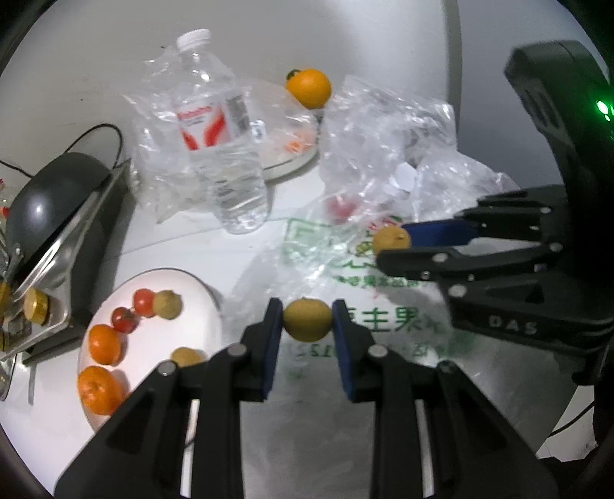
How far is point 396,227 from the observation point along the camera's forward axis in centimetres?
14.8

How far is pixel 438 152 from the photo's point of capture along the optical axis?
0.191 meters

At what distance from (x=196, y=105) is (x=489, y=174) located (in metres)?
0.293

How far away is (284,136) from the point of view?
300 mm

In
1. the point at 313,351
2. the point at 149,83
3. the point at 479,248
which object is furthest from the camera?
the point at 149,83

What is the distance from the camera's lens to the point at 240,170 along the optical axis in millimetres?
215

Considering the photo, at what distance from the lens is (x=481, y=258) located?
0.083 metres

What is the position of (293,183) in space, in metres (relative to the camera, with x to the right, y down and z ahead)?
(-0.017, -0.092, 0.326)

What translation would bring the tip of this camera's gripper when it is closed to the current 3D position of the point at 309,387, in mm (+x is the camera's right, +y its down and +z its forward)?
(3, 60, 10)

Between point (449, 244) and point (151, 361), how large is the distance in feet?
0.827

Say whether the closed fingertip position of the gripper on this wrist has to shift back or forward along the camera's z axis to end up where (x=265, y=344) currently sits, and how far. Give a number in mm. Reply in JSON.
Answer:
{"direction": "back", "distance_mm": 47}

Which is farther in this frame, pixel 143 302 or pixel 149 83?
pixel 149 83

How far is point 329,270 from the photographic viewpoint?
0.207m

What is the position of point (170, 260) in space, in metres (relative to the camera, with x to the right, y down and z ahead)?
(-0.161, 0.015, 0.250)

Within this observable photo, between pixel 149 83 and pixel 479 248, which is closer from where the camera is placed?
pixel 479 248

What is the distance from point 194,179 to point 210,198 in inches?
3.18

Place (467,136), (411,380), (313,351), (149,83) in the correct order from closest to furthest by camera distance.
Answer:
(411,380), (313,351), (149,83), (467,136)

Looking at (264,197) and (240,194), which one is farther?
(264,197)

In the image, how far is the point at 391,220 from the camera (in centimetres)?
21.1

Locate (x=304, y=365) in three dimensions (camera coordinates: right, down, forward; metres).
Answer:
(-0.001, 0.083, 0.153)

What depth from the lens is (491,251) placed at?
19.1cm

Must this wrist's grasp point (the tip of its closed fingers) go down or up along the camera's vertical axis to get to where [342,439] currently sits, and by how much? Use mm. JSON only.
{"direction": "down", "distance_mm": 86}

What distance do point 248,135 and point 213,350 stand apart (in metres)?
0.195

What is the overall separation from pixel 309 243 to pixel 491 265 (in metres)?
0.157

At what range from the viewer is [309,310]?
0.109 meters

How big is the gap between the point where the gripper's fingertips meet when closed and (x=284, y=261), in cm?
7.7

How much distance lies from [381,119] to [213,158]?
0.531 ft
